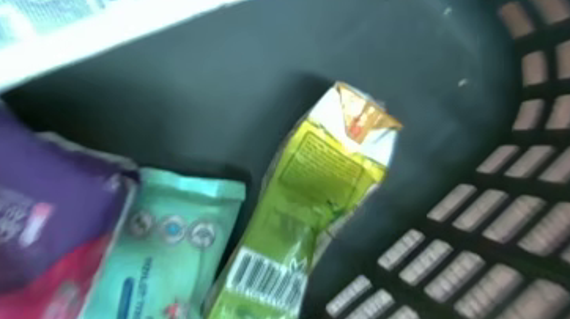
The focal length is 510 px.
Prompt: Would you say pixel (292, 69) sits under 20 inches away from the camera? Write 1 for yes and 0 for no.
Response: 1

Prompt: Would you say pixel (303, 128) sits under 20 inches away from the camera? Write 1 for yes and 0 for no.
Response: 1

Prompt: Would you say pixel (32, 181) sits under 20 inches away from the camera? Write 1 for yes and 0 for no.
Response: 1

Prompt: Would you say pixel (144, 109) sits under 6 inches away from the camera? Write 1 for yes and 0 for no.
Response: 0

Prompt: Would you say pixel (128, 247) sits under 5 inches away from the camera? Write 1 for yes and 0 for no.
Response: 0

